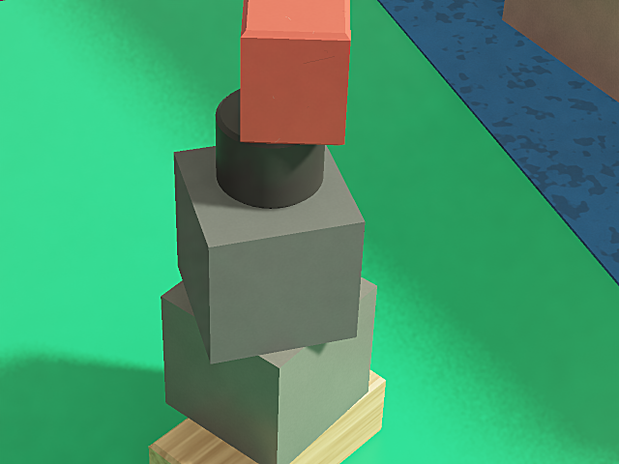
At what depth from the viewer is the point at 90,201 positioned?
574 mm

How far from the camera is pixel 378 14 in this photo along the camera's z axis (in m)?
0.691

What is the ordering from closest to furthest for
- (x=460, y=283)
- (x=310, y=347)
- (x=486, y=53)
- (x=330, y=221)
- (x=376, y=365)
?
1. (x=330, y=221)
2. (x=310, y=347)
3. (x=376, y=365)
4. (x=460, y=283)
5. (x=486, y=53)

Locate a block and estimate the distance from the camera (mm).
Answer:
(294, 71), 358 mm

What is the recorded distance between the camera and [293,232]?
382 millimetres

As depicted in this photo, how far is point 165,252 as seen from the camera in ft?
1.808

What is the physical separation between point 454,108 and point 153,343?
0.637 feet

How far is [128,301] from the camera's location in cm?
52.9

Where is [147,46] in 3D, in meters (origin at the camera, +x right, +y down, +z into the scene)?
(-0.075, -0.086, 0.663)

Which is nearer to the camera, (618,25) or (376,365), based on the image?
(376,365)

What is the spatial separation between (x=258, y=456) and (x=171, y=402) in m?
0.036

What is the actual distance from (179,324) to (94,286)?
0.383ft

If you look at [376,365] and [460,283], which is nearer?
[376,365]

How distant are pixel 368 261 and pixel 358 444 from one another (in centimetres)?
9.7

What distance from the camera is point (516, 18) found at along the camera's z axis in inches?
26.73

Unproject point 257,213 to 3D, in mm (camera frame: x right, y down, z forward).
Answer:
(-14, -5, 388)

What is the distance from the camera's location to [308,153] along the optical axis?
381 millimetres

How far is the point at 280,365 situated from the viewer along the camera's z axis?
404 mm
